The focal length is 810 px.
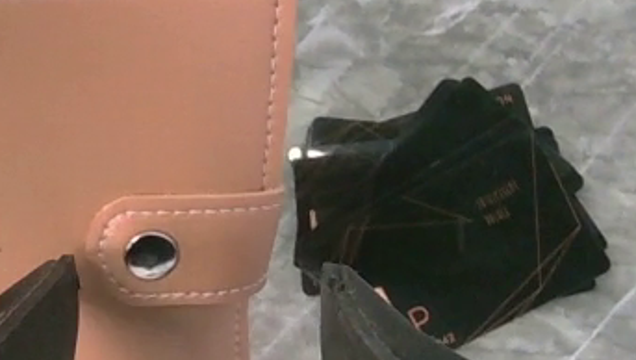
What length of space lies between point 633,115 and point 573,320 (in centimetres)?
7.2

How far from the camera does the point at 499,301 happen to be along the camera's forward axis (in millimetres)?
279

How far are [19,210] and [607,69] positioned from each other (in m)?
0.219

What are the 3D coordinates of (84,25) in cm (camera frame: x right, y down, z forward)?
(-3.8, -2.5, 12.6)

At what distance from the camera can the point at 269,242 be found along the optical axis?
6.22 inches

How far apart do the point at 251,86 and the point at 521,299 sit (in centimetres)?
16.8

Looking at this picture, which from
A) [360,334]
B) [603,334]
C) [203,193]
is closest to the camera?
[360,334]

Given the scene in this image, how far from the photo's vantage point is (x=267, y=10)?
13.6cm

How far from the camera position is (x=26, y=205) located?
0.139 metres

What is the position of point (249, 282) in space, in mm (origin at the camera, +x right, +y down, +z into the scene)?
(-14, 20, 157)

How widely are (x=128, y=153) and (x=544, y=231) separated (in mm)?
178

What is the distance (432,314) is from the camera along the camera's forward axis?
0.921 ft

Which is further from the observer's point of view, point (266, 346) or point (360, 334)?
point (266, 346)

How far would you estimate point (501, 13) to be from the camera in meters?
0.296

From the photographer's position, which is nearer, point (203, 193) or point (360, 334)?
point (360, 334)

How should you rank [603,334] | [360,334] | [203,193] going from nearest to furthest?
[360,334], [203,193], [603,334]

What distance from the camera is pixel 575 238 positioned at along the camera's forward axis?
0.910ft

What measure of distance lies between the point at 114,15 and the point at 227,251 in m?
0.049

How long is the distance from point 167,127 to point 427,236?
0.160 meters

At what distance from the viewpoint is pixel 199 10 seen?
13.1 cm

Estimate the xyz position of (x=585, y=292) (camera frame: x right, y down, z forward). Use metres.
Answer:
(0.088, 0.037, 0.280)

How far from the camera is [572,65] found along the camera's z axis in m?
0.292

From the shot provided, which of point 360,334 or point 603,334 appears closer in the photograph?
point 360,334
